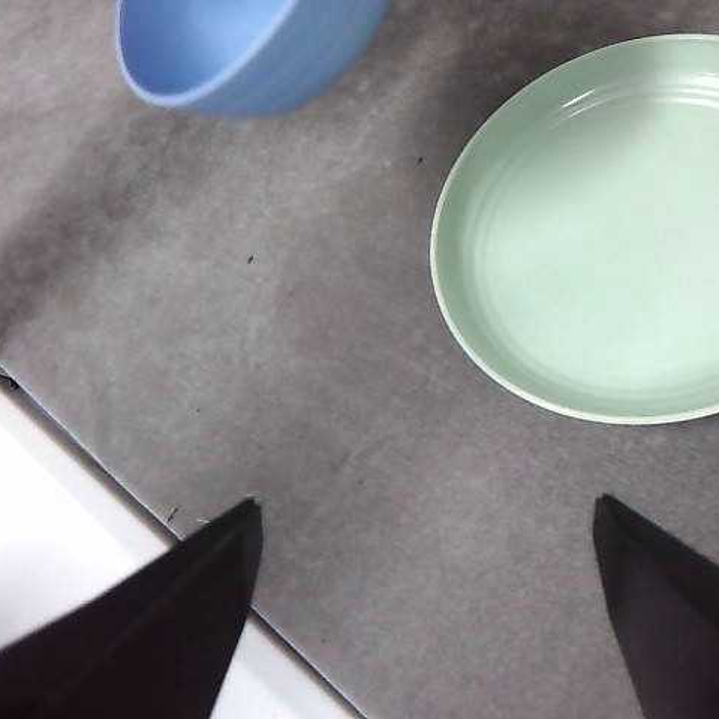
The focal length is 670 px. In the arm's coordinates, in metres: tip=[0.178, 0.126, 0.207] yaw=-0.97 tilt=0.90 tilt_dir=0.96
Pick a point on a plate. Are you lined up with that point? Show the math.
Plate: at (668, 225)
Where the gripper would land if lowered vertically: (608, 616)
Error right in the picture ≈ 0.050 m
Error up in the picture ≈ 0.175 m
Picture right, in the arm's axes = (cos(yaw), sin(yaw)) = (cos(-0.97), sin(-0.97)) = (0.565, -0.825)
Picture up, in the arm's axes = (-sin(yaw), cos(yaw)) = (0.825, 0.565)
Move = error right × picture right + error up × picture up = 0.050 × (0.565, -0.825) + 0.175 × (0.825, 0.565) = (0.173, 0.058) m
Goal = tip + move = (0.178, 0.126) + (0.173, 0.058) = (0.351, 0.184) m
Length of the move = √(0.173² + 0.058²) = 0.182 m
Lined up (within 0.02 m)? 0.182 ≥ 0.02, so no
